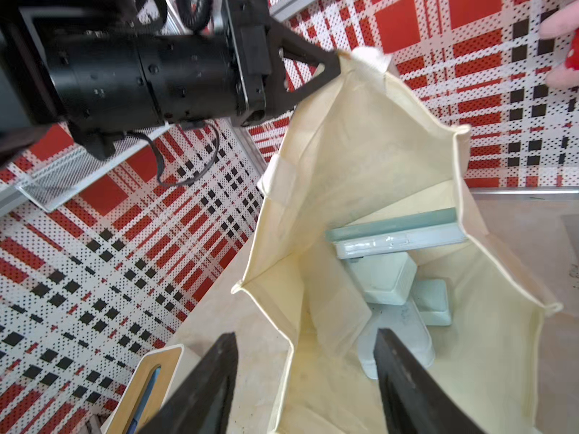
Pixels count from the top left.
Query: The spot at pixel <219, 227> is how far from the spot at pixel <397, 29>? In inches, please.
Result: The 3D distance between the spot at pixel <397, 29> and the spot at pixel <219, 227> comes to 26.0in.
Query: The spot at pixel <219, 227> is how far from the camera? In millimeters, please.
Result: The spot at pixel <219, 227> appears at a camera distance of 799mm.
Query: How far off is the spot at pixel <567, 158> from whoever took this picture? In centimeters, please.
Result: From where the picture was taken, the spot at pixel <567, 158> is about 42.0cm away.
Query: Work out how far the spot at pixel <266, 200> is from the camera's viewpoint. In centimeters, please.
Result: In this image, the depth of the spot at pixel <266, 200> is roughly 22.4cm.
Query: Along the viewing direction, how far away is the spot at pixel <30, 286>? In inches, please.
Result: Along the camera's viewing axis, the spot at pixel <30, 286> is 20.2in out.
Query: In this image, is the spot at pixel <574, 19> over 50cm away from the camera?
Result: no
